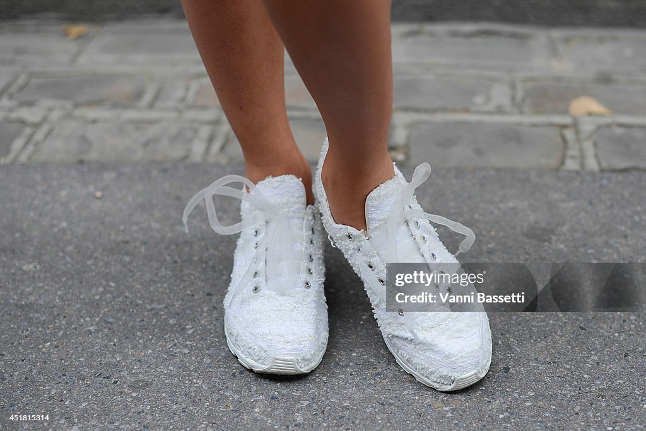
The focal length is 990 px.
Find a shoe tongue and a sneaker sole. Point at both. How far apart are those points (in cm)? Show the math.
Shoe tongue: pixel (383, 200), depth ~ 92.1 cm
Sneaker sole: pixel (439, 386), depth ~ 90.5 cm
Difference across the image ~ 17.9 cm
Depth difference = 92.1 - 90.5 = 1.6 cm
Straight-line distance = sqrt(difference across the image**2 + depth difference**2) = sqrt(17.9**2 + 1.6**2) = 18.0 cm
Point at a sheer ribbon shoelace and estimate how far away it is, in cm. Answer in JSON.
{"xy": [388, 237], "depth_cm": 92.6}
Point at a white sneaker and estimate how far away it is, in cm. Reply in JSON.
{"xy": [411, 241], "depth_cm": 93.7}
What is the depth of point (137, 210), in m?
1.202
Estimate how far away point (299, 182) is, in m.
0.990
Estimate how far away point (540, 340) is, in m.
0.969
